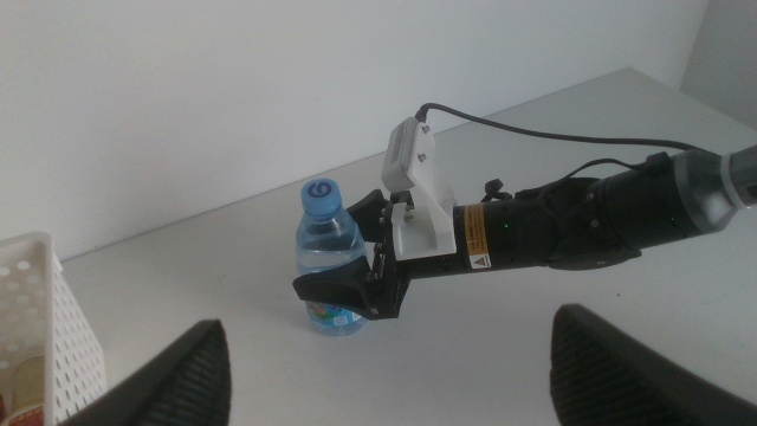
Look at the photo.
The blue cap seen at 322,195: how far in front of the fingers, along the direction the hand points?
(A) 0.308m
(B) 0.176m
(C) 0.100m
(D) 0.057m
(A) 0.308m

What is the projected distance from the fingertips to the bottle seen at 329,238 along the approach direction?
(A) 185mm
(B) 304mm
(B) 304mm

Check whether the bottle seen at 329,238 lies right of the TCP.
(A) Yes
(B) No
(B) No

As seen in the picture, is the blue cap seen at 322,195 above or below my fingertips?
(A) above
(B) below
(A) above

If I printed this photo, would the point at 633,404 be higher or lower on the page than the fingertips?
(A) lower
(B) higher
(A) lower

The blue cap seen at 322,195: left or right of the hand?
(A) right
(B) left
(B) left

